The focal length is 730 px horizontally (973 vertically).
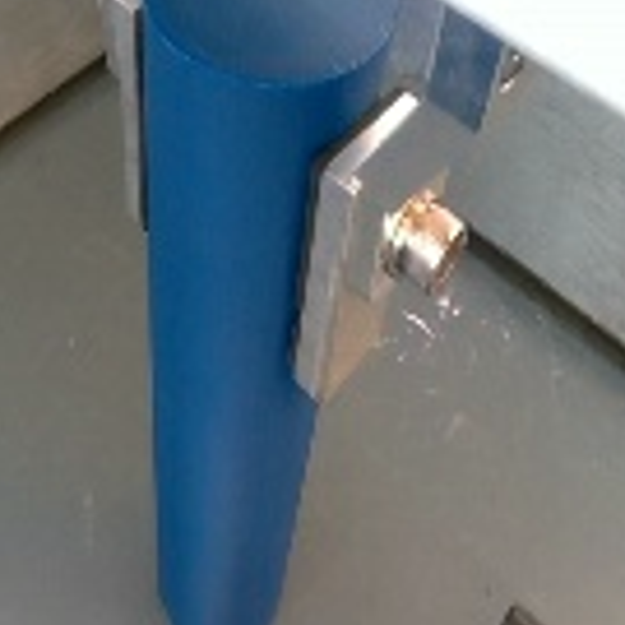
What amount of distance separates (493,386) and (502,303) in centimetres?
3.4

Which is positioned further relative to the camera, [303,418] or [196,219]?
[303,418]

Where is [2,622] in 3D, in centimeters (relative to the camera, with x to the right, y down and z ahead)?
(-9.4, 7.1, 20.4)

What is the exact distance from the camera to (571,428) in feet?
0.922

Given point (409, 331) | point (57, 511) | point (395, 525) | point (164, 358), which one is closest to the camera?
point (164, 358)

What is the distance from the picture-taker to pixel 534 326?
0.305 m

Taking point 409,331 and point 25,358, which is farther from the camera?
point 409,331

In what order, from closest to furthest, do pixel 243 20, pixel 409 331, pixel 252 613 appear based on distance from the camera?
pixel 243 20 < pixel 252 613 < pixel 409 331

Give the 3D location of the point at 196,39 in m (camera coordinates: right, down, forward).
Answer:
(-0.019, -0.033, 0.118)

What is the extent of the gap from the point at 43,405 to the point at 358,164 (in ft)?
0.558

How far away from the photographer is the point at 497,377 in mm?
288

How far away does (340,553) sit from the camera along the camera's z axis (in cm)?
23.7

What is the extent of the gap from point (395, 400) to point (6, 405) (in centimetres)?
14.1

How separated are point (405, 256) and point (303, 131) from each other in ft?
0.075

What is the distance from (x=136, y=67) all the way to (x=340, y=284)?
49 mm

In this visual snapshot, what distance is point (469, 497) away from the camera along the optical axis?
0.257 metres

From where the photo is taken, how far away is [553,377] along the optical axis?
29.3 cm

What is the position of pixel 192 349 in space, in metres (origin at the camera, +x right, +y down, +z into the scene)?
(-0.025, 0.006, 0.149)

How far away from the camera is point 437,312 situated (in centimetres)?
30.0

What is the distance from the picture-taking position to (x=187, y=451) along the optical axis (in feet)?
0.551

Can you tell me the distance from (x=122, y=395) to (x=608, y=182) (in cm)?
19.1

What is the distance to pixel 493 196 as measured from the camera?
312 millimetres

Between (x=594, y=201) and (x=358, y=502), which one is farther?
(x=594, y=201)
